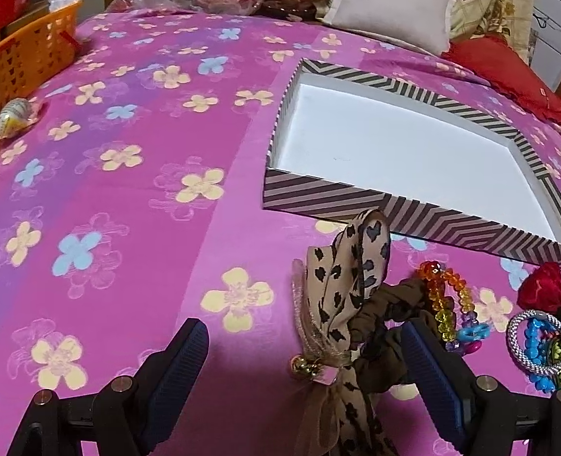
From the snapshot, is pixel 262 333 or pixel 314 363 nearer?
pixel 314 363

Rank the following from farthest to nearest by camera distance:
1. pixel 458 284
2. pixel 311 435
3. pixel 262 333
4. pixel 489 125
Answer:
1. pixel 489 125
2. pixel 458 284
3. pixel 262 333
4. pixel 311 435

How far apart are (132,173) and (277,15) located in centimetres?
80.2

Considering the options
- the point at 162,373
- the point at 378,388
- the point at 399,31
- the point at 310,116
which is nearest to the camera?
the point at 162,373

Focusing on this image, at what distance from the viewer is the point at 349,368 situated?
5.18 inches

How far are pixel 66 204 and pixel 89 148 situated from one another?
74mm

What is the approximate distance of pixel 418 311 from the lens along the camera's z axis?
15.4cm

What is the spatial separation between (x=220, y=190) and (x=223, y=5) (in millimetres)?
768

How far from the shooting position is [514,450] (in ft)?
0.36

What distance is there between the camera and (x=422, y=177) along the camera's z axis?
0.26 meters

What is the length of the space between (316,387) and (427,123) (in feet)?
1.10

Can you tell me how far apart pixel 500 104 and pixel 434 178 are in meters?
0.47

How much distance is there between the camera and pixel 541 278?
0.576 ft

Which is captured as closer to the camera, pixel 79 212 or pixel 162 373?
pixel 162 373

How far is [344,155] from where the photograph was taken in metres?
0.26

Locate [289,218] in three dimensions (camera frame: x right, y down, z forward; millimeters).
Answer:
(6, -7, 211)

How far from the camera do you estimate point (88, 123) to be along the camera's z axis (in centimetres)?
27.1

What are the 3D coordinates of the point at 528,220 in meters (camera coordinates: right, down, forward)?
(0.270, -0.012, 0.250)

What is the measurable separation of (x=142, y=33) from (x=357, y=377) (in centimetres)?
68.0

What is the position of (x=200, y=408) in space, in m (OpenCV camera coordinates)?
(-0.042, 0.089, 0.129)

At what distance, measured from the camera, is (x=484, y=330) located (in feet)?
0.49

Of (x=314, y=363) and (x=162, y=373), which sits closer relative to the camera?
(x=162, y=373)

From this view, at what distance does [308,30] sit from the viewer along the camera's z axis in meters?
0.55
